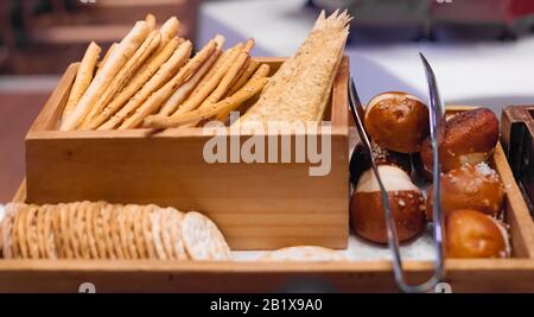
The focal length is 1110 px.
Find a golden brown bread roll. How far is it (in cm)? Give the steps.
Position in the image: (470, 190)
Endpoints: (427, 196), (502, 186)
Span in the image = √((502 - 427)² + (196 - 186)²) = 76 px
Actual span ≈ 6.3 cm
Depth = focal length · actual span / span in the image = 1110 · 6.3 / 76 = 92.0 cm
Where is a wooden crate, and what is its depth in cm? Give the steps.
Position in the image: (195, 179)
Endpoints: (26, 151), (347, 198)
Span in the image = √((347 - 26)² + (198 - 151)²) = 324 px
Actual span ≈ 27.3 cm
Depth = focal length · actual span / span in the image = 1110 · 27.3 / 324 = 93.5 cm
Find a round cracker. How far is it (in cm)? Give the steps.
Position in the image: (304, 254)
Endpoints: (260, 259), (343, 255)
Span in the image = √((343 - 260)² + (259 - 255)²) = 83 px
Actual span ≈ 6.8 cm
Depth = focal length · actual span / span in the image = 1110 · 6.8 / 83 = 90.9 cm
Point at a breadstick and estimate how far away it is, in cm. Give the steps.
Position in the image: (208, 111)
Endpoints: (145, 126), (267, 81)
Span in the image = √((267 - 145)² + (126 - 81)²) = 130 px
Actual span ≈ 11.4 cm
Depth = focal length · actual span / span in the image = 1110 · 11.4 / 130 = 97.3 cm
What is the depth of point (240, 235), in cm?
95.1
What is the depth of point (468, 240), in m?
0.872
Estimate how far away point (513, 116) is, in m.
1.029
